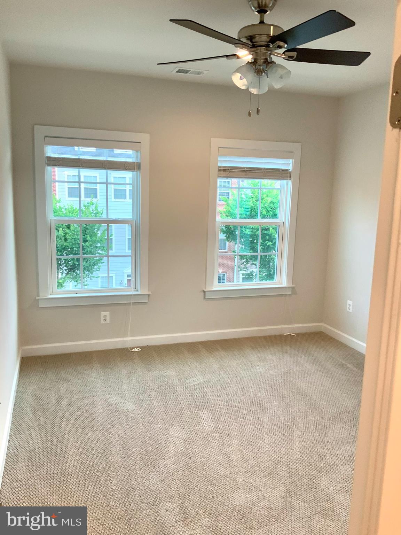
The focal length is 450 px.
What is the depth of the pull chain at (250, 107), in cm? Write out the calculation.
Endpoints: (249, 86), (249, 117)
Real size ~ 18.3 cm
Apparent size = 117 - 86 = 31 px
Depth = focal length * real size / apparent size = 450 * 18.3 / 31 = 265.6 cm
